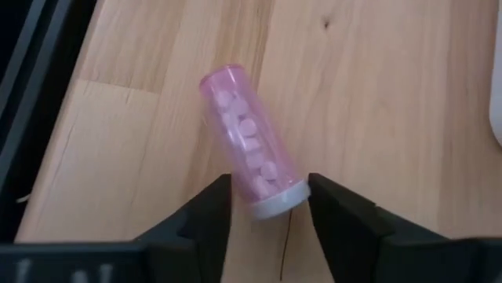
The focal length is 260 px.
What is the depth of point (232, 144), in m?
0.103
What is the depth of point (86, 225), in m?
0.113
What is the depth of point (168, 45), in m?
0.128
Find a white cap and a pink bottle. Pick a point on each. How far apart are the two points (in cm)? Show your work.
White cap: at (269, 207), depth ~ 9.4 cm
Pink bottle: at (274, 189), depth ~ 9.9 cm
Difference across the image ~ 0.6 cm
Depth difference = 9.9 - 9.4 = 0.5 cm
Distance = sqrt(difference across the image**2 + depth difference**2) = sqrt(0.6**2 + 0.5**2) = 0.8 cm
